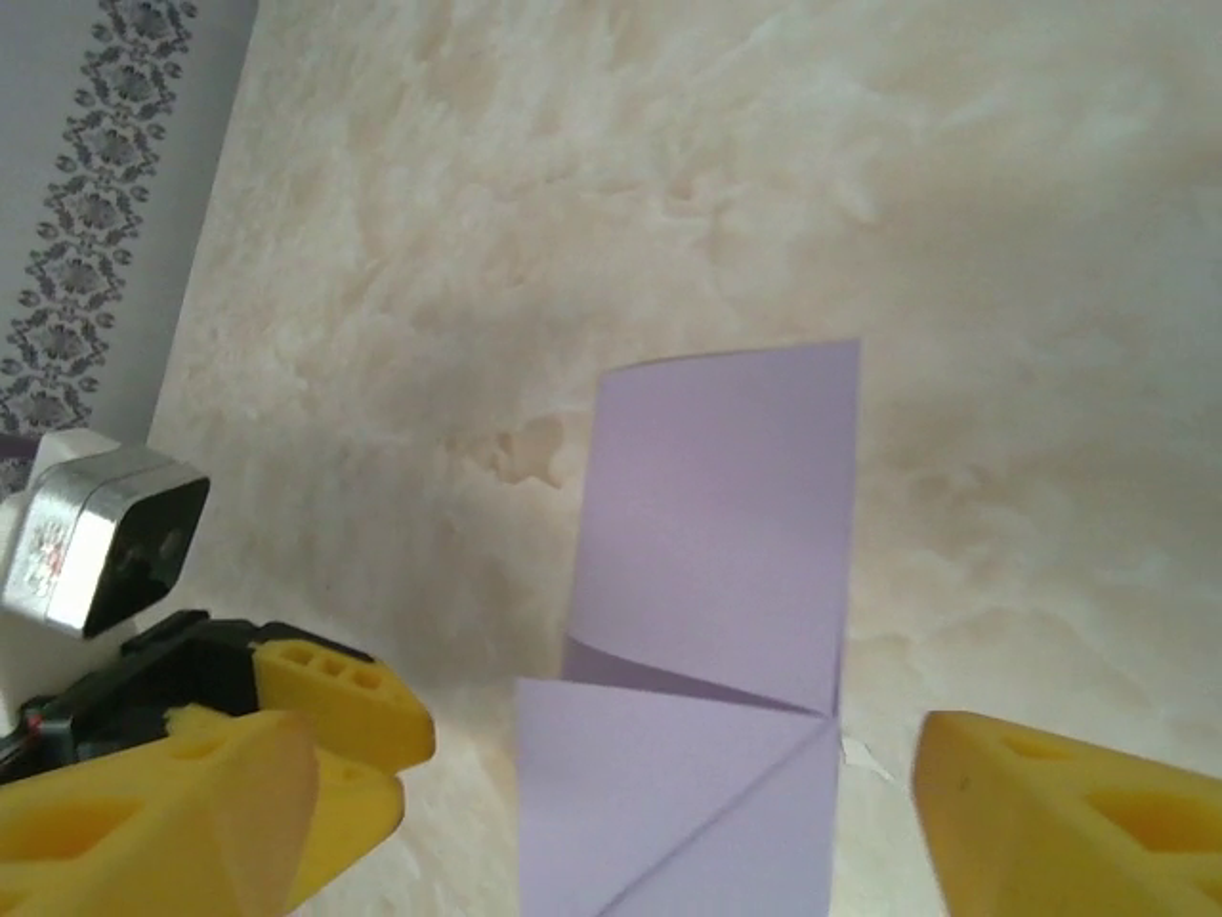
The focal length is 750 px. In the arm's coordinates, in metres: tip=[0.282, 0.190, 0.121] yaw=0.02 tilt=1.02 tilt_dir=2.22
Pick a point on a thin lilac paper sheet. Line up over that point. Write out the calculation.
Thin lilac paper sheet: pixel (680, 753)
Spot straight below the gripper: (947, 727)
Gap right in the picture ~ -0.077 m
Gap up in the picture ~ -0.007 m
Picture right, in the arm's axes = (cos(yaw), sin(yaw)) = (cos(0.02), sin(0.02)) = (1.000, 0.020)
Picture up, in the arm's axes = (-sin(yaw), cos(yaw)) = (-0.020, 1.000)
Move = gap right * picture right + gap up * picture up = -0.077 * (1.000, 0.020) + (-0.007) * (-0.020, 1.000) = (-0.077, -0.009) m
Goal = tip + move = (0.282, 0.190) + (-0.077, -0.009) = (0.205, 0.181) m
Distance to move = sqrt((-0.077)**2 + (-0.009)**2) = 0.078 m
Lined up to begin with (within 0.02 m)? 0.078 >= 0.02, so no
